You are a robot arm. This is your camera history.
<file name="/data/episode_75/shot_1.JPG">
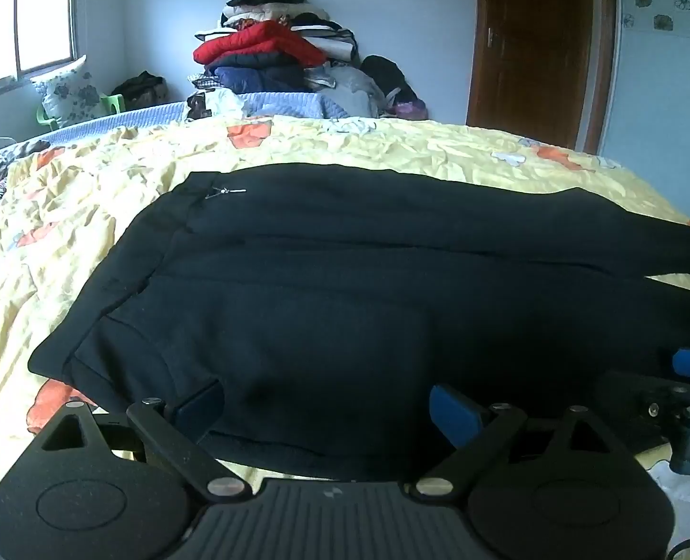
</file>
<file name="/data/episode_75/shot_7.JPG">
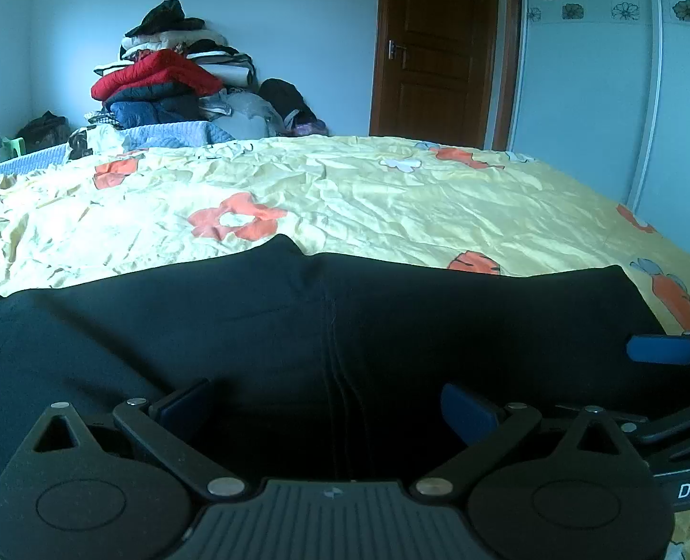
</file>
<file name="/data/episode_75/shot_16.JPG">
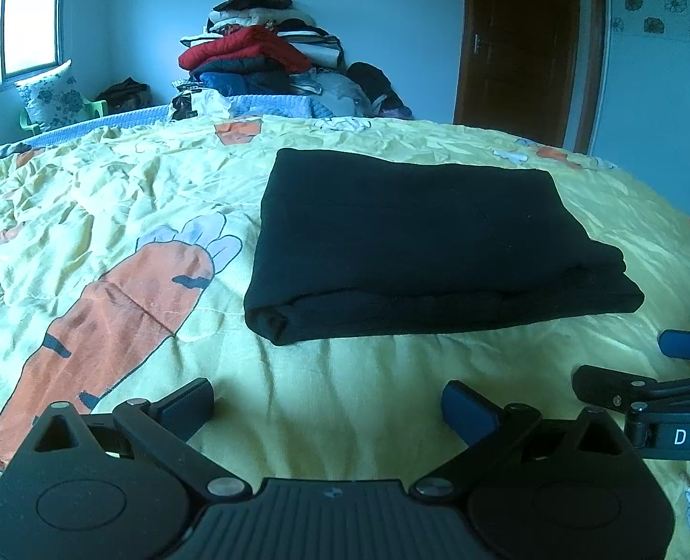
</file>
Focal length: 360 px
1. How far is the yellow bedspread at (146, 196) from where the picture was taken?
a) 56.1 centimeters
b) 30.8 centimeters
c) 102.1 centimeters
b)
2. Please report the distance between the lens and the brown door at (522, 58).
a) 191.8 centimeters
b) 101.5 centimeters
a)
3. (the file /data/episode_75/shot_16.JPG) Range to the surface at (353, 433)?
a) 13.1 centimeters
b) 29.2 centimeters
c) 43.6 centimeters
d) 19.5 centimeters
a)
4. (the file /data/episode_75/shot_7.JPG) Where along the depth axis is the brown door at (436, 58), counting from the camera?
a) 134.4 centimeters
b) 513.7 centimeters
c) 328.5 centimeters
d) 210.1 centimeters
d)
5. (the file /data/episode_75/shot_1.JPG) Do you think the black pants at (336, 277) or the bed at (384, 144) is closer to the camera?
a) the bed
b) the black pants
b)
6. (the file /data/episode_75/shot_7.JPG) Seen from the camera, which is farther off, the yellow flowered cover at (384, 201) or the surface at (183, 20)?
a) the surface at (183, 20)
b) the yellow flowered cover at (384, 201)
a)
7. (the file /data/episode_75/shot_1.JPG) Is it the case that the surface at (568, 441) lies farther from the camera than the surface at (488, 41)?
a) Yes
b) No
b)
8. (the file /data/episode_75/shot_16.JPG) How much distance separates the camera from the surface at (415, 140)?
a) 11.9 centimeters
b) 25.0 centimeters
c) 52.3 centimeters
c)
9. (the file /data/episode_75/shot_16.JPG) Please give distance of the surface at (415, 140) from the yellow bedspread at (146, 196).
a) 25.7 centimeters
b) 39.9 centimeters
b)
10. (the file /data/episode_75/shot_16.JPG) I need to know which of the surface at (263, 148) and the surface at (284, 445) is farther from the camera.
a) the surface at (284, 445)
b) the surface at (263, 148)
b)
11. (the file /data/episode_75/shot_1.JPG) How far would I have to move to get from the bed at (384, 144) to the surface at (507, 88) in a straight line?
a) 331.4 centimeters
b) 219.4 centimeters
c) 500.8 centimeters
b)
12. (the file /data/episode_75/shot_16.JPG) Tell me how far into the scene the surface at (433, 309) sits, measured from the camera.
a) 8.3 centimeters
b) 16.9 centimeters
b)
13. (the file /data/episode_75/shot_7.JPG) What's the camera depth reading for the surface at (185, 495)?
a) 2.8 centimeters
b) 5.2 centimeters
b)
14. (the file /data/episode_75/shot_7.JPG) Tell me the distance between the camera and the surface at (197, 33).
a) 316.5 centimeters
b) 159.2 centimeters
b)
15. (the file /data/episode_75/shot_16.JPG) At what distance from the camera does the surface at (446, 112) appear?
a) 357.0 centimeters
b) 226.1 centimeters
b)
